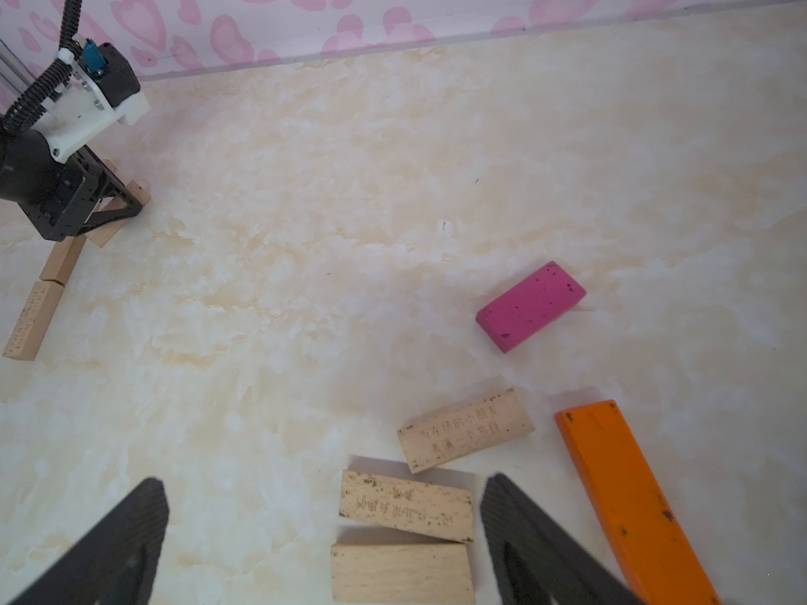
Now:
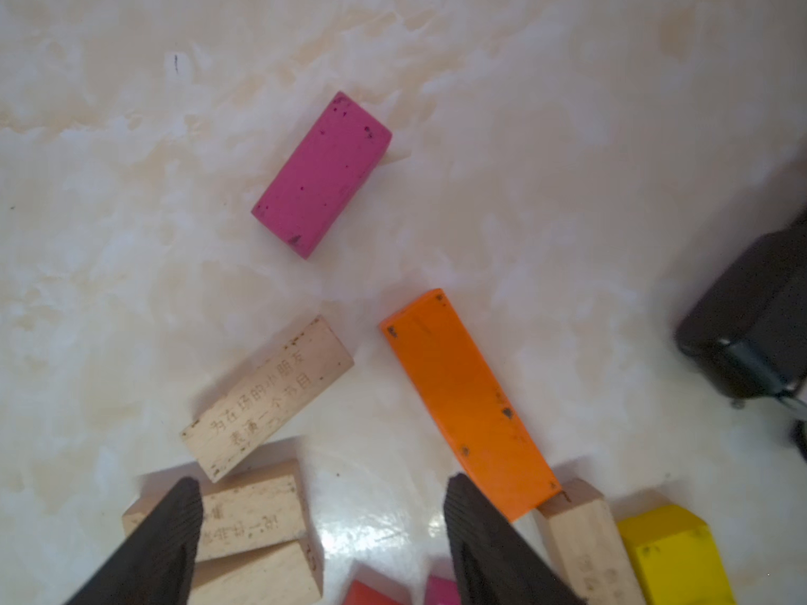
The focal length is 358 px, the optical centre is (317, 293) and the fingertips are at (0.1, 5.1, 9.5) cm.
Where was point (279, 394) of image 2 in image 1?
[473, 430]
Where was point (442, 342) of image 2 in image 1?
[611, 438]
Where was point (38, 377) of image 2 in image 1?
[310, 368]
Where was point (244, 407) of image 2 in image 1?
[446, 429]
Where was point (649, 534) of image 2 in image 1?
out of view
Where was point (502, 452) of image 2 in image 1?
[660, 548]
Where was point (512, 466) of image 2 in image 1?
[670, 564]
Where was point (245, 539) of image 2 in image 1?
[425, 525]
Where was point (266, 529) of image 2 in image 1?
[442, 524]
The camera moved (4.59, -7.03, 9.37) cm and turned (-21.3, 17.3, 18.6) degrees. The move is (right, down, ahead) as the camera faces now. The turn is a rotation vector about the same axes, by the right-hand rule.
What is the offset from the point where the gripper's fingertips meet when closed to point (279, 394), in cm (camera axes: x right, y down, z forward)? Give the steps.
Same point in image 1: (473, 430)
Lens distortion: small
Without the rotation = (473, 430) rotated by (21.3, -17.3, -18.6) degrees = (363, 254)
Parallax in y = 254 - 394 = -140 px
Pixels from centre = 254 - 293 = -39 px
Depth = (focal length * move down - pixels from centre * move ahead) / parallax = (358 * (-7.03) - (-39) * 9.37) / (-140) = (-2516.74 - (-365.43)) / (-140) = -2151.31 / (-140) = 15.4 cm
Right of the camera: about -1.6 cm
Down from the camera: about 4.1 cm
Offset = (right, down, depth) - fingertips = (-1.6, 4.1, 15.4) - (0.1, 5.1, 9.5) = (-1.7, -1.0, 5.9) cm
Would closing now pinch that exact spot? no
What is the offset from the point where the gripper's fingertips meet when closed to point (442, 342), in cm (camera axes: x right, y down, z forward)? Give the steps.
Same point in image 1: (611, 438)
Lens distortion: small, but non-square pixels can throw off triangulation
Depth by eye: about 14.4 cm
Right of the camera: about 5.1 cm
Down from the camera: about 1.8 cm
Offset = (right, down, depth) - fingertips = (5.1, 1.8, 14.4) - (0.1, 5.1, 9.5) = (5.0, -3.3, 4.9) cm
Would closing now pinch that exact spot? no
